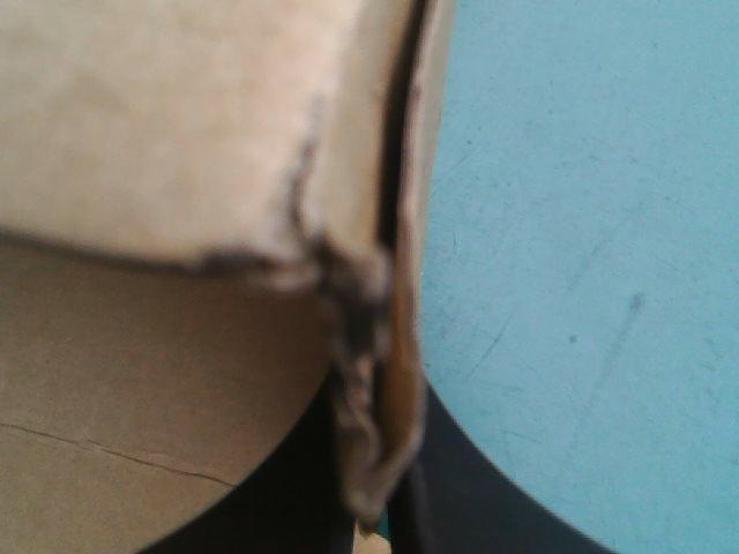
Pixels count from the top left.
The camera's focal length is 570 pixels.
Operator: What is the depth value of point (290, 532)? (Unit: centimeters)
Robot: Around 6.2 centimeters
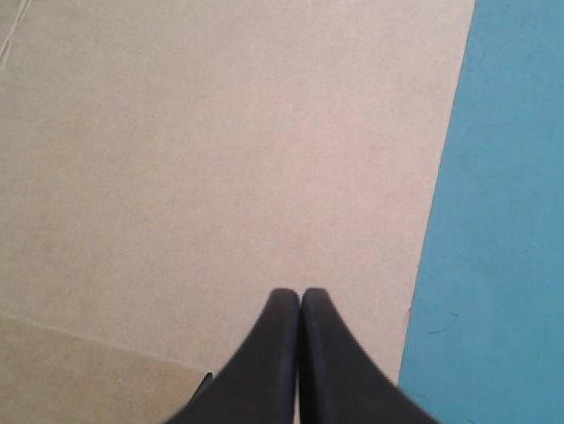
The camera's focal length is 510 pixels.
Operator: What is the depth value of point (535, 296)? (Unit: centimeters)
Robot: Around 30.5 centimeters
